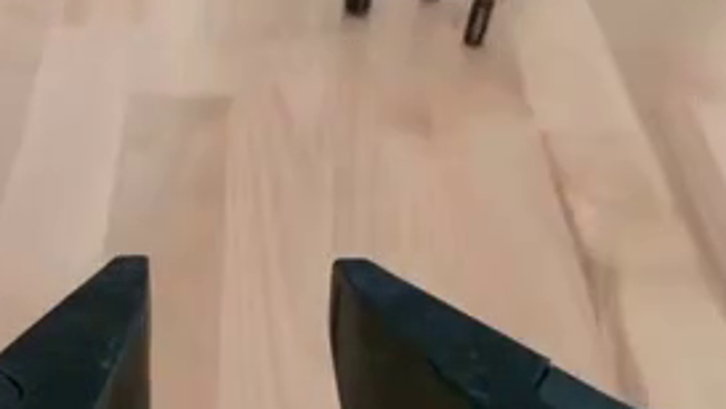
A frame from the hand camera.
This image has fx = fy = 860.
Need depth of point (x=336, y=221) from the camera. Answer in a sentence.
The image puts point (x=336, y=221) at a depth of 14.2 in.
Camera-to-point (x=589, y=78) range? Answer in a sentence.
From the viewpoint of this photo, point (x=589, y=78) is 17.3 in away.
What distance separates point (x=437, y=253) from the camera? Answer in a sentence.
The estimated depth of point (x=437, y=253) from the camera is 14.1 in.
